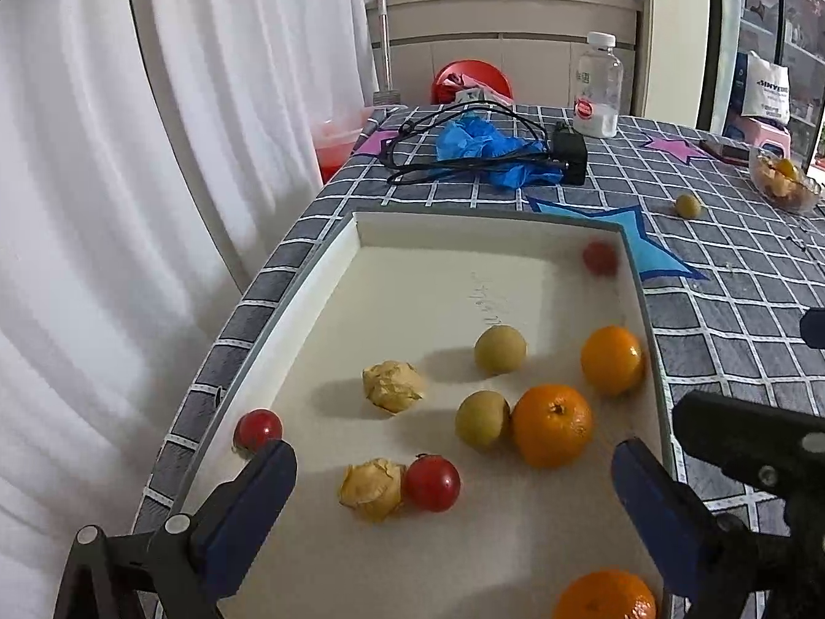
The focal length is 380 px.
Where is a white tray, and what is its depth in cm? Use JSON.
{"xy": [406, 613], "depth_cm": 12.6}
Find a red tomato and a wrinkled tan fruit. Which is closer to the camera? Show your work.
Red tomato: at (433, 482), depth ≈ 14.7 cm
Wrinkled tan fruit: at (501, 346), depth ≈ 19.3 cm
Comparison: 14.7 < 19.3
Closer: red tomato
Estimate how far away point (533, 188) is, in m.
0.352
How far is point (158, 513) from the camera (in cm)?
14.8
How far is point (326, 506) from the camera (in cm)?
16.0
